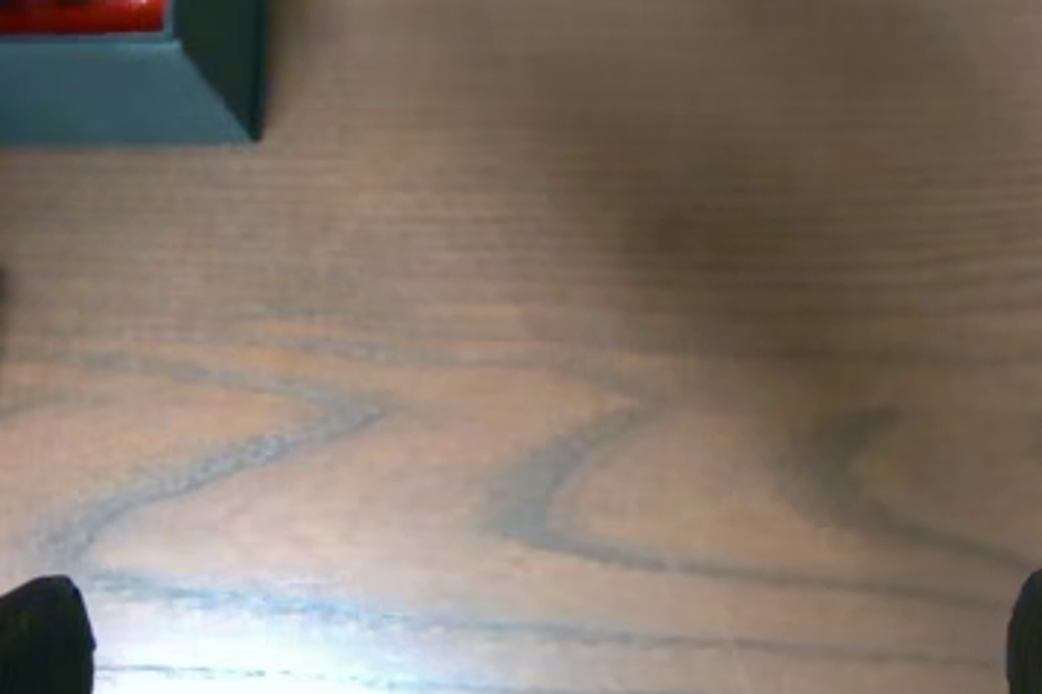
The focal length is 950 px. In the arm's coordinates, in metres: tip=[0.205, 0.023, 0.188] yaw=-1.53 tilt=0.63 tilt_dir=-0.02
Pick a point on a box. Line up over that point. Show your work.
Box: at (141, 88)
Where the gripper would land: (513, 547)
Gap right in the picture ≈ -0.102 m
Gap up in the picture ≈ 0.123 m
Picture right, in the arm's axes = (cos(yaw), sin(yaw)) = (cos(-1.53), sin(-1.53)) = (0.041, -0.999)
Picture up, in the arm's axes = (-sin(yaw), cos(yaw)) = (0.999, 0.041)
Move = gap right · picture right + gap up · picture up = -0.102 · (0.041, -0.999) + 0.123 · (0.999, 0.041) = (0.119, 0.107) m
Goal = tip + move = (0.205, 0.023) + (0.119, 0.107) = (0.324, 0.130) m
Length of the move = √(0.119² + 0.107²) = 0.160 m
Lined up before the move (within 0.02 m)? 0.160 ≥ 0.02, so no
